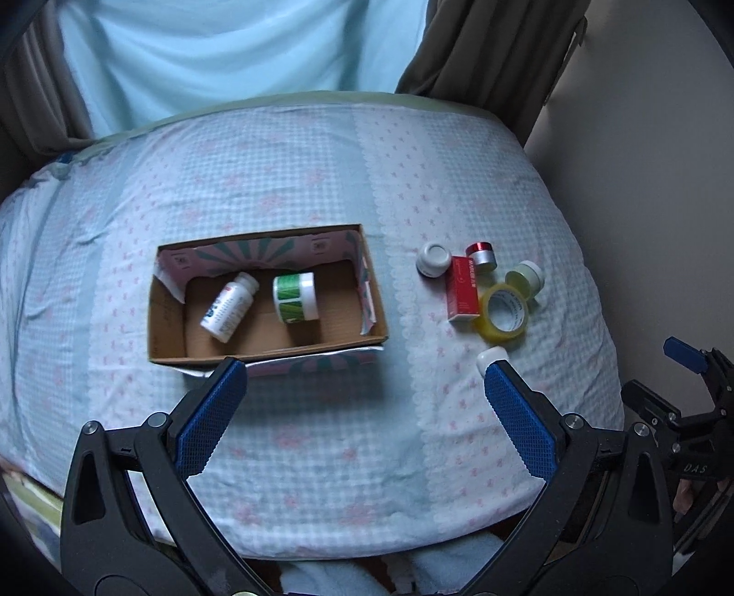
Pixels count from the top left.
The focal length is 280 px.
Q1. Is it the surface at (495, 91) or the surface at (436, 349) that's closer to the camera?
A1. The surface at (436, 349)

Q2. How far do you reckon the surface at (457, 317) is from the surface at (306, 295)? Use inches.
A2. Around 9.4 in

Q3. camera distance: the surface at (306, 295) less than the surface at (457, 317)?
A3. Yes

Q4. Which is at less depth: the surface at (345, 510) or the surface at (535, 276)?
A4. The surface at (345, 510)

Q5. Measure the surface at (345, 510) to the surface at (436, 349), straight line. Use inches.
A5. Around 11.5 in

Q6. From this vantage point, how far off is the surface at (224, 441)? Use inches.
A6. Around 12.8 in

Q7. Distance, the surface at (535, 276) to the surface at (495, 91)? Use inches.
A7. Around 28.3 in

